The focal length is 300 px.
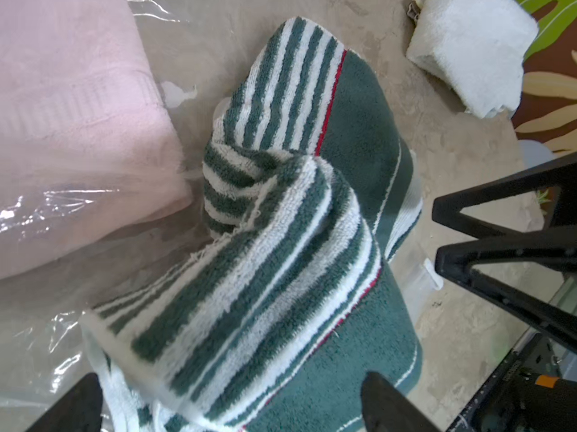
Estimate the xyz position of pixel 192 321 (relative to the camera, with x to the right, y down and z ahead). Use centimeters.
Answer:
(-4.0, 4.1, 11.7)

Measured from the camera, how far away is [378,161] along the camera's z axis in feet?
0.90

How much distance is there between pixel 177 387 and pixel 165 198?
114mm

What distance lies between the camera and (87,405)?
76mm

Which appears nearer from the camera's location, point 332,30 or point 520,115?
point 332,30

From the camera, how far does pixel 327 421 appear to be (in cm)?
17.3

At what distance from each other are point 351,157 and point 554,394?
36.6 cm

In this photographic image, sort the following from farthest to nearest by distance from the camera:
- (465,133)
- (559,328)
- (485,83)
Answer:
(465,133) > (485,83) > (559,328)

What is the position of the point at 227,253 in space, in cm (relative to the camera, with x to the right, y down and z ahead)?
(-2.8, 1.6, 13.0)

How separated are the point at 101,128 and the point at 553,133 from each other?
70.3cm

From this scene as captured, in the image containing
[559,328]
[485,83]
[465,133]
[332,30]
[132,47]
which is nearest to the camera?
[559,328]

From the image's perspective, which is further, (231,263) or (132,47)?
(132,47)

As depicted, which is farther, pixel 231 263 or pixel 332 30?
pixel 332 30

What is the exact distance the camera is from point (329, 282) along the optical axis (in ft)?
0.46

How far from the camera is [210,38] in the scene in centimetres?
25.3

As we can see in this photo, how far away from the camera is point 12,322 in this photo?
146mm

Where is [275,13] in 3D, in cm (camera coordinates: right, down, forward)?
(-1.6, -18.7, 30.0)

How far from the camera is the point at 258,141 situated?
209 millimetres

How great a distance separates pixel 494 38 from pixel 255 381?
1.633ft

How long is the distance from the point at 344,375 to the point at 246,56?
251mm

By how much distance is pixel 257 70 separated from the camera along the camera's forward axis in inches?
9.08

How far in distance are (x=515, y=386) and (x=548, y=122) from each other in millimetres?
419

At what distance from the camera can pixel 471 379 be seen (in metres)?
0.39
